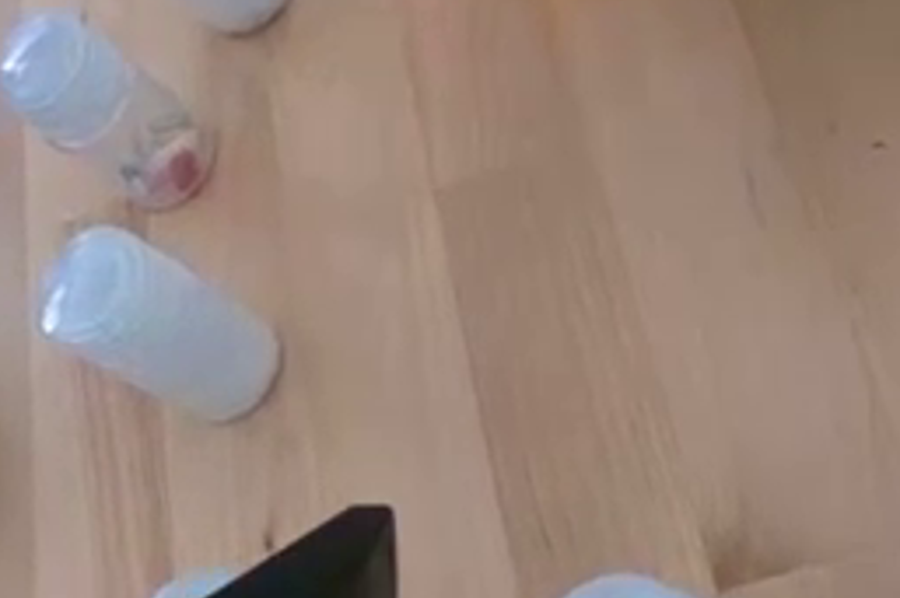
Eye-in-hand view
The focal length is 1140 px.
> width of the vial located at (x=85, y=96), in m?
0.030 meters
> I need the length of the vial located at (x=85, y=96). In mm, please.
68 millimeters
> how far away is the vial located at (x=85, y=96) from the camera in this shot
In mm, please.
309 millimeters
